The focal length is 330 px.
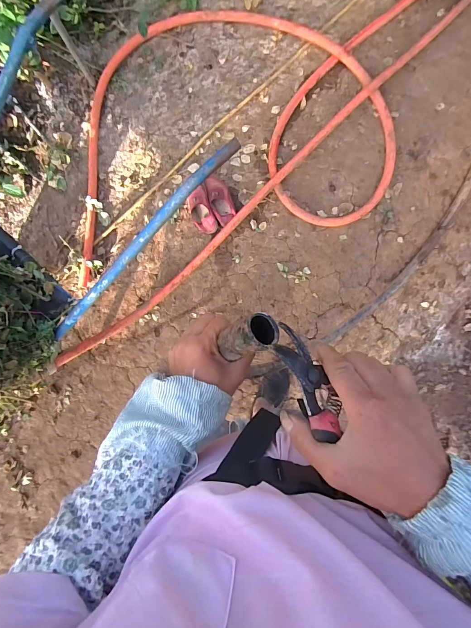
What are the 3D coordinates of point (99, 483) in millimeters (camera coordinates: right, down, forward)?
(-138, 171, 324)

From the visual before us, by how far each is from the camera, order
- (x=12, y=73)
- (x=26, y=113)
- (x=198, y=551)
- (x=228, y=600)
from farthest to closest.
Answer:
1. (x=26, y=113)
2. (x=12, y=73)
3. (x=198, y=551)
4. (x=228, y=600)

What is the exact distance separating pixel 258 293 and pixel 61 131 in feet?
3.268

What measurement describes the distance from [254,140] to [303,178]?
244mm

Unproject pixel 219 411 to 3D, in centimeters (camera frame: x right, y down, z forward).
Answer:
(-1.8, 10.6, 35.5)

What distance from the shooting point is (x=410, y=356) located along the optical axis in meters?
1.193

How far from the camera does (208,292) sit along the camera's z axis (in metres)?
1.248

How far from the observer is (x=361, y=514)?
0.277 metres

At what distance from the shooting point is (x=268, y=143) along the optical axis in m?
1.248

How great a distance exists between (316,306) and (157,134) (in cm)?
91.8

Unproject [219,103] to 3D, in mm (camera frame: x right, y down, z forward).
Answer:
(-66, -820, 1266)

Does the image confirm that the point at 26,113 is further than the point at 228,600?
Yes

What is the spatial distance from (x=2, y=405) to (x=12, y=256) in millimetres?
436

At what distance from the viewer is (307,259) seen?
122.8 cm

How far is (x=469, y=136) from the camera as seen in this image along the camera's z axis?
1.241m

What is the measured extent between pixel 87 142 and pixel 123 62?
35.4 cm

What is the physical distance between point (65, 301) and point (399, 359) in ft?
3.664

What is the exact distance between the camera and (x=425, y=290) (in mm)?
1200

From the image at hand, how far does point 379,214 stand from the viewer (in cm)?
123.1

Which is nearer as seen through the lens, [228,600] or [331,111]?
[228,600]

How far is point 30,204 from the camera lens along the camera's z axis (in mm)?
1259

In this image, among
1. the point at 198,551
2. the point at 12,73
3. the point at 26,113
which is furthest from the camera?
the point at 26,113

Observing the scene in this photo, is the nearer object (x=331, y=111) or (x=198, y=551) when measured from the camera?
(x=198, y=551)
